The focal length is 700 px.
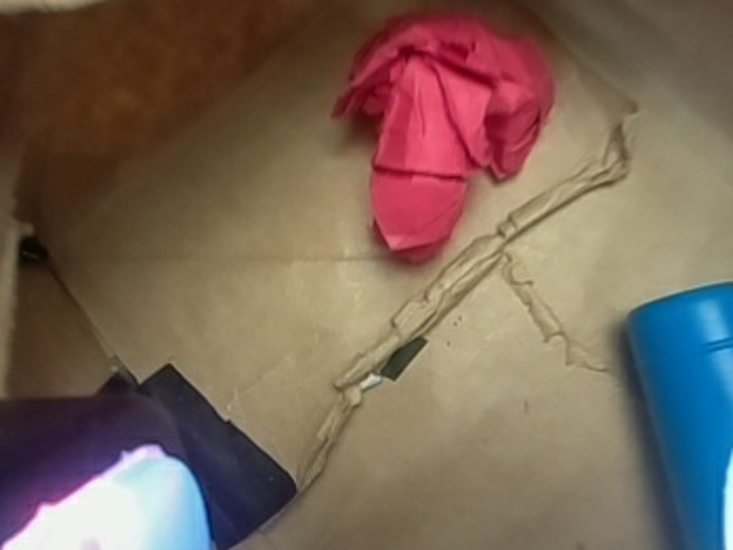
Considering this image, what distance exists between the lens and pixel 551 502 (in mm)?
186

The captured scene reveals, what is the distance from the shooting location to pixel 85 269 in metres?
0.214

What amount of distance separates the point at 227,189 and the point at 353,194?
0.038m

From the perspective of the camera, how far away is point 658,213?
0.191m

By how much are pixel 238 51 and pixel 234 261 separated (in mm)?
64

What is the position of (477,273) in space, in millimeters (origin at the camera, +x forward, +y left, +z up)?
(196, -31, 0)

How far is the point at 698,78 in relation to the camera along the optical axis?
188 millimetres

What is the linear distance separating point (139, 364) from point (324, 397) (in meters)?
0.055

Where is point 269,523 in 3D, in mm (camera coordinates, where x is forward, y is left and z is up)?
(196, 26, -67)

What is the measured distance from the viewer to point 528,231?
0.196 m

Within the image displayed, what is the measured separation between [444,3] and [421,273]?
0.085 metres

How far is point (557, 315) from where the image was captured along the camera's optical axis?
19.2 centimetres

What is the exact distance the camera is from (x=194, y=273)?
0.208m

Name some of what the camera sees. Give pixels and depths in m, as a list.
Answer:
- blue bottle [700, 406]: 0.166 m

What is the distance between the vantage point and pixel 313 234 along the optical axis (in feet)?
0.671
